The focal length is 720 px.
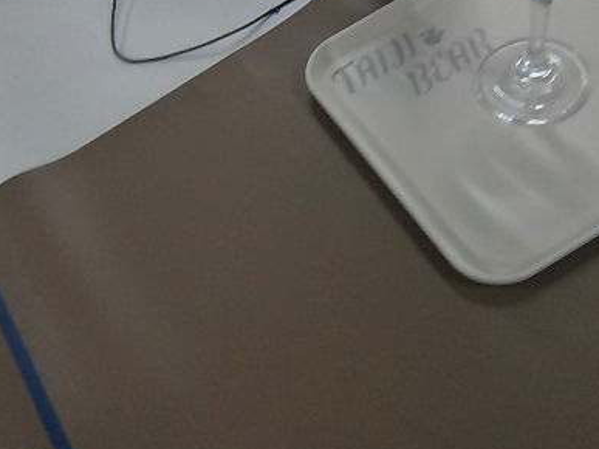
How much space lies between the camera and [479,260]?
0.419m

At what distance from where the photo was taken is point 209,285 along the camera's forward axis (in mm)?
448

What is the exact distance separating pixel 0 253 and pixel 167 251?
12.3 cm

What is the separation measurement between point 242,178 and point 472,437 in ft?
0.720

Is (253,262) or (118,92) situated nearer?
(253,262)

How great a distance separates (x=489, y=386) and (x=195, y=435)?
166 mm

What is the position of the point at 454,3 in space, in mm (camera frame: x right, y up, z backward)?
(109, 155, -513)

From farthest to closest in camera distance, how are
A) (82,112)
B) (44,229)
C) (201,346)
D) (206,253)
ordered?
(82,112) > (44,229) > (206,253) > (201,346)

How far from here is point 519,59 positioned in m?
0.477

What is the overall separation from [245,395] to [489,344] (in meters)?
0.141

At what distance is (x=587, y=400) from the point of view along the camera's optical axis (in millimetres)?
372

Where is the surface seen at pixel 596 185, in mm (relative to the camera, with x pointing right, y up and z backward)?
(175, 23, -425)

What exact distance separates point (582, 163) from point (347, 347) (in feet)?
0.588

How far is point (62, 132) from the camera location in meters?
0.582

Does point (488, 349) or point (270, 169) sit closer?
point (488, 349)

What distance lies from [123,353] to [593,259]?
0.926ft

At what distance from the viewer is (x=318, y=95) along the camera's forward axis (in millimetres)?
497

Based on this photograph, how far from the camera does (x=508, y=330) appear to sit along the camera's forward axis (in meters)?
0.397

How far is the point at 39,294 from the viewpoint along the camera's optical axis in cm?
47.1

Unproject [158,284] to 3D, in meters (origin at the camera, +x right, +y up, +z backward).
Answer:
(-0.090, -0.038, -0.456)

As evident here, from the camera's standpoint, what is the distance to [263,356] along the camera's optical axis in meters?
0.419

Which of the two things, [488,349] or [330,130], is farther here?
[330,130]

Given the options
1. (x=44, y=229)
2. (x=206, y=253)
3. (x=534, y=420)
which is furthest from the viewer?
(x=44, y=229)
